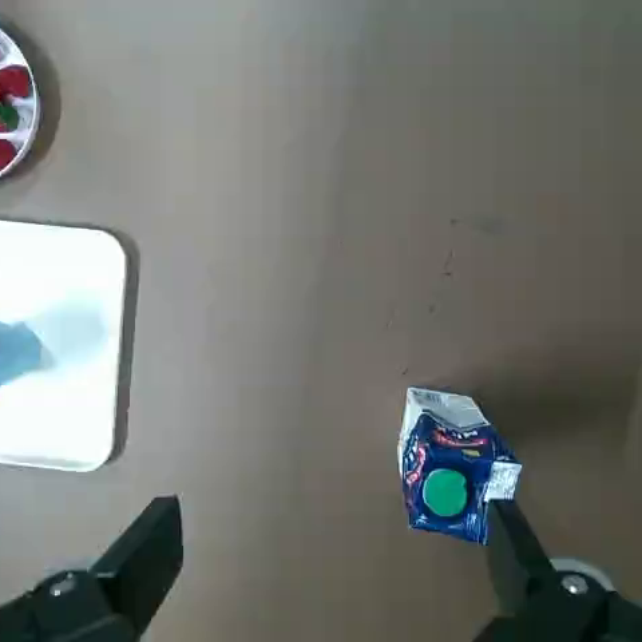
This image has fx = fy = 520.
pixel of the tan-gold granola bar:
not in the image
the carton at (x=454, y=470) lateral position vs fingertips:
right by 72mm
